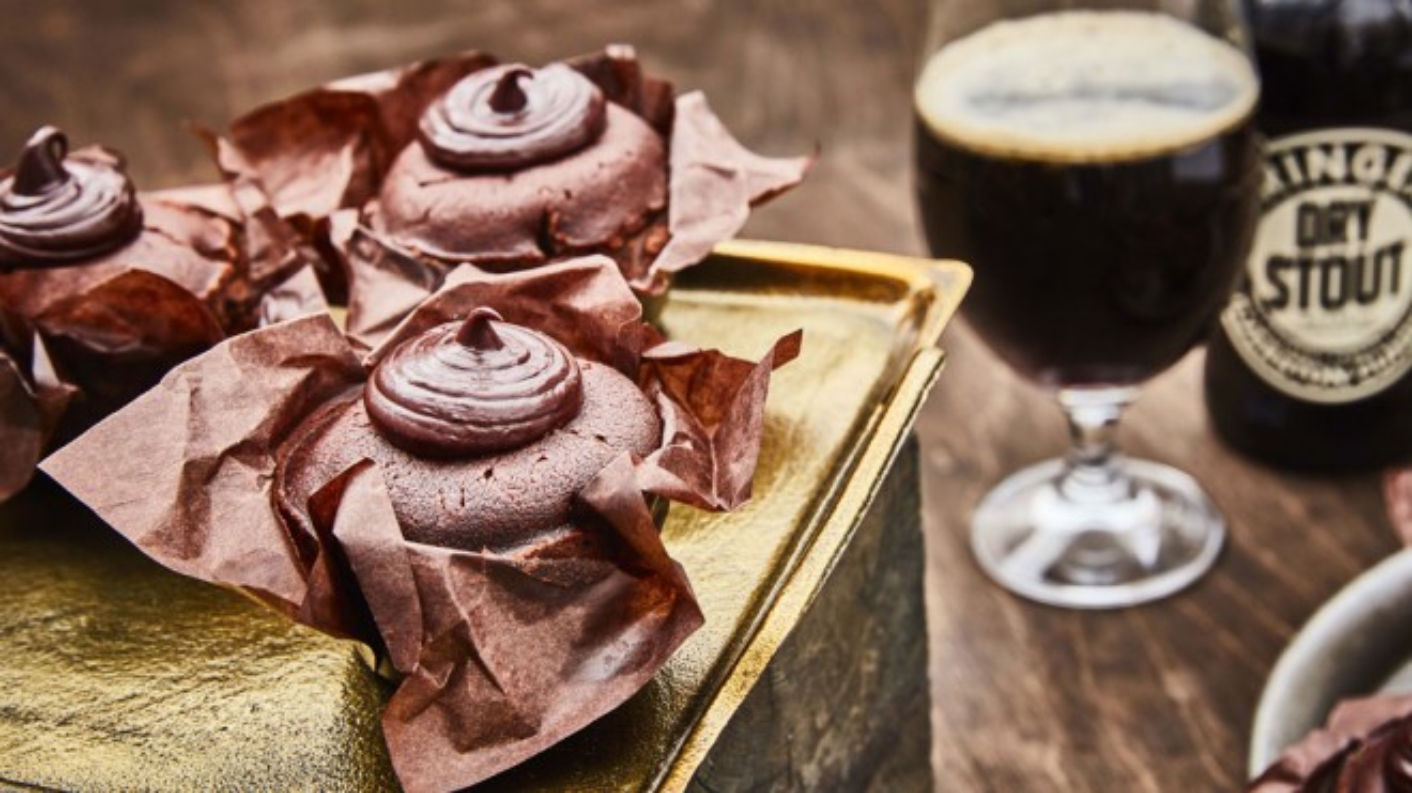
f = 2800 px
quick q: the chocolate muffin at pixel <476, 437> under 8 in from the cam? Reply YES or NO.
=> NO
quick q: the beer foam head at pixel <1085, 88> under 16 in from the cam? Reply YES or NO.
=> NO
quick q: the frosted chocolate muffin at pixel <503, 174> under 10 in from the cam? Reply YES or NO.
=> NO
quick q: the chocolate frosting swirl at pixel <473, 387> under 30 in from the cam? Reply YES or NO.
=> YES
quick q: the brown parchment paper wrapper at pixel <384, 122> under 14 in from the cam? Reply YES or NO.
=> NO
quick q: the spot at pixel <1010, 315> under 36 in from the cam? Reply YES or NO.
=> YES
